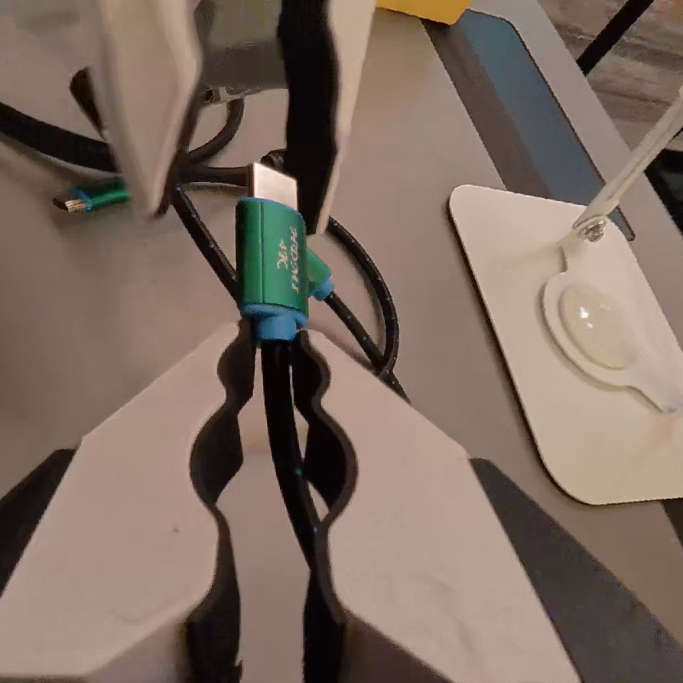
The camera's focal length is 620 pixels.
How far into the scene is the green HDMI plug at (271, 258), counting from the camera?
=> It's roughly 13.8 centimetres from the lens.
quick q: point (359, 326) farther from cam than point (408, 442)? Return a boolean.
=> true
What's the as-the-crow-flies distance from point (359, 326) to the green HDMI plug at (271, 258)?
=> That's roughly 18.8 centimetres.
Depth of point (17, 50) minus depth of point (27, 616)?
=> It's 26.2 centimetres deeper.
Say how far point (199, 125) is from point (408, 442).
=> Roughly 31.5 centimetres.
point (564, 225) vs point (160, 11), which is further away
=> The more distant is point (564, 225).
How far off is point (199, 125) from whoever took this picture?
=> It's roughly 36.4 centimetres from the lens.
